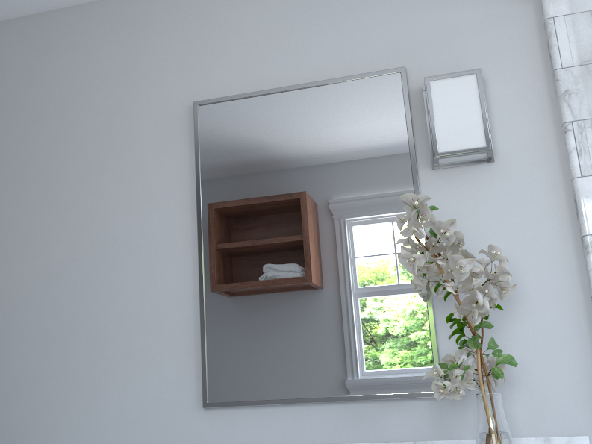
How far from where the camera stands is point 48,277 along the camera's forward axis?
2195mm

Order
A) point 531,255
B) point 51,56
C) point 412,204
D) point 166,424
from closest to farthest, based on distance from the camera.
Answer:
point 412,204
point 531,255
point 166,424
point 51,56

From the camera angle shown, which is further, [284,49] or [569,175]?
[284,49]

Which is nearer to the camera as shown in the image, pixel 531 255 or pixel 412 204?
pixel 412 204

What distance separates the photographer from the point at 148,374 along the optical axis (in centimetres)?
204

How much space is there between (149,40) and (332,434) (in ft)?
4.73

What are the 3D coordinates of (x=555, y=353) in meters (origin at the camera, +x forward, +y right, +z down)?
(1.80, 0.69, 0.35)

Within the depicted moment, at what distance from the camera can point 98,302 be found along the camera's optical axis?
7.01 feet

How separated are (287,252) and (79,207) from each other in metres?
0.76

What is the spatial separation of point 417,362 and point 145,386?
2.74 ft

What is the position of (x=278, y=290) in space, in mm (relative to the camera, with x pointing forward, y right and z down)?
(1980, -52, 205)

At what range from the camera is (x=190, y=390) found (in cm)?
201

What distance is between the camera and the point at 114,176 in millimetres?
2218

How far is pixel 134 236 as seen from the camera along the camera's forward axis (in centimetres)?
215

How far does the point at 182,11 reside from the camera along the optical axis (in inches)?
90.2

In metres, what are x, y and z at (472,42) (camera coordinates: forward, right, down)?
(2.03, 0.54, -0.55)

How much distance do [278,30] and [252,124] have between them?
343 millimetres

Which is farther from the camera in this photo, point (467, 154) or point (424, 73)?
point (424, 73)

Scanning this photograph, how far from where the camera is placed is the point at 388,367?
6.12 feet

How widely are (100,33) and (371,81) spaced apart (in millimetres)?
1014

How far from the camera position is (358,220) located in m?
1.97

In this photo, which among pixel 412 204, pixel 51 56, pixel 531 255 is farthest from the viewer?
pixel 51 56

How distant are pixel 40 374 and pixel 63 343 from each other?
0.41 ft
